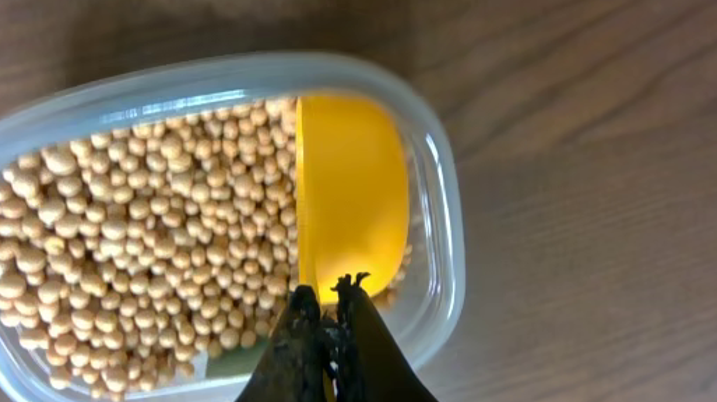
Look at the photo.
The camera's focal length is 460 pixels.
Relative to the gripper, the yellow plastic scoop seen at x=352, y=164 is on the right.
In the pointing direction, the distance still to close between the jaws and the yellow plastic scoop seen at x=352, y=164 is 63 millimetres.
